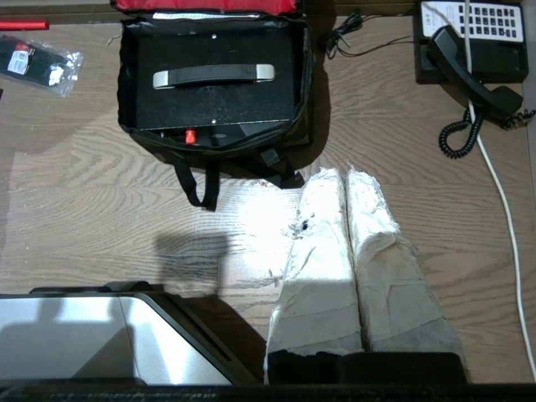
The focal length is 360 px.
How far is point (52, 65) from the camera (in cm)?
76.3
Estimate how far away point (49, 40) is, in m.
0.77
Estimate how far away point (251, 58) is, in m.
0.59
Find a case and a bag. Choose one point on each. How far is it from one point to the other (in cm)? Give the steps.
Case: pixel (215, 104), depth ≈ 58.3 cm
Bag: pixel (135, 130), depth ≈ 56.5 cm
Gap across the image ≈ 13.1 cm
Depth gap = 58.3 - 56.5 = 1.8 cm
Total distance = √(gap across the image² + depth gap²) = √(13.1² + 1.8²) = 13.2 cm
